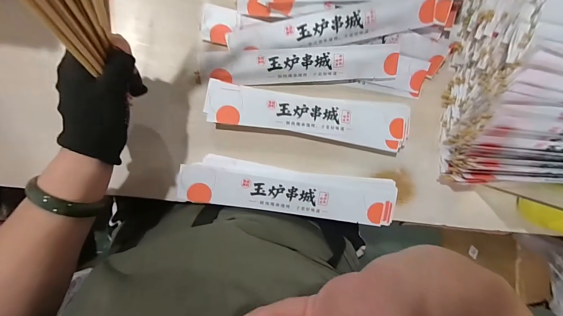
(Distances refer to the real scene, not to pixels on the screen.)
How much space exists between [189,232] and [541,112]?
0.454m

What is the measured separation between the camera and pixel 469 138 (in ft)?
1.204

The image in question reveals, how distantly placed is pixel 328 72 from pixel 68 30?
0.293 meters

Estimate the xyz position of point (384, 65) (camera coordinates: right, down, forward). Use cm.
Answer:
(14.8, -13.2, 39.3)

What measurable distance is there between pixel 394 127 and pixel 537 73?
164 millimetres

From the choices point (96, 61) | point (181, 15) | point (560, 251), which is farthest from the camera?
point (560, 251)

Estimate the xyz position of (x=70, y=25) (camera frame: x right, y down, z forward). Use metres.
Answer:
(-0.178, -0.112, 0.231)

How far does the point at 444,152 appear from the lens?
434 millimetres

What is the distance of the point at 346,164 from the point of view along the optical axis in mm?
420

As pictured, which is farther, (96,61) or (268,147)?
(268,147)

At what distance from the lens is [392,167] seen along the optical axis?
0.427 meters

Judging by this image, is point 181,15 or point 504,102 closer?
point 504,102

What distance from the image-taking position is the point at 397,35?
14.94 inches

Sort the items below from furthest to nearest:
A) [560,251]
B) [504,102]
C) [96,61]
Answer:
1. [560,251]
2. [504,102]
3. [96,61]

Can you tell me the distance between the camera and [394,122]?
0.399 meters

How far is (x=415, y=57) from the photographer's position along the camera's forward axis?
0.400m

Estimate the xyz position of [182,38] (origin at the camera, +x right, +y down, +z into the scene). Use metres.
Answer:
(-0.137, -0.166, 0.380)

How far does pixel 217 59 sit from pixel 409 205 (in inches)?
14.30

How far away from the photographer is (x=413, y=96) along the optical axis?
1.369ft

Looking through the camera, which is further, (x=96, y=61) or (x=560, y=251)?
(x=560, y=251)

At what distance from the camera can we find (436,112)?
0.427 meters

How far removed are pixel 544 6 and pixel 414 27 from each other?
0.132m

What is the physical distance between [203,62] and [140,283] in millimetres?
269
